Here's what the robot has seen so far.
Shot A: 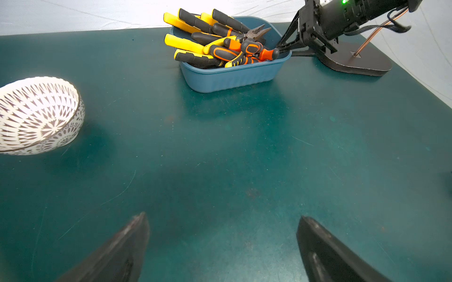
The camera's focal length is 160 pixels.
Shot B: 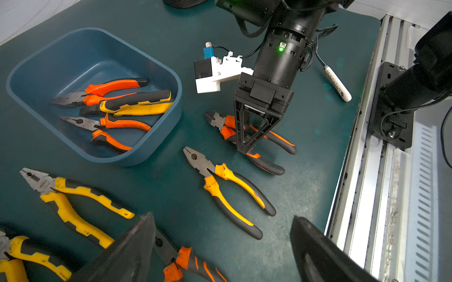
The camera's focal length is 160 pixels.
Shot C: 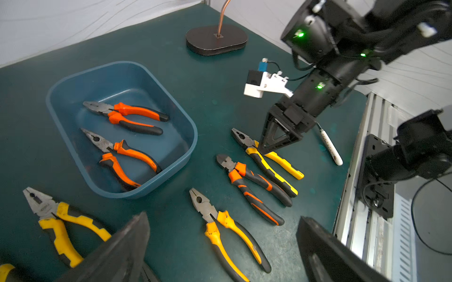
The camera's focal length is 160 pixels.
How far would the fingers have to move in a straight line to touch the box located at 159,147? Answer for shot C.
9.8 inches
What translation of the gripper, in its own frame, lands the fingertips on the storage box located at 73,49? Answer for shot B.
10.7 inches left, 3.6 inches up, 10.3 inches forward
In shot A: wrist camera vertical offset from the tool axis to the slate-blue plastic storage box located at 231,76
1.8 inches up
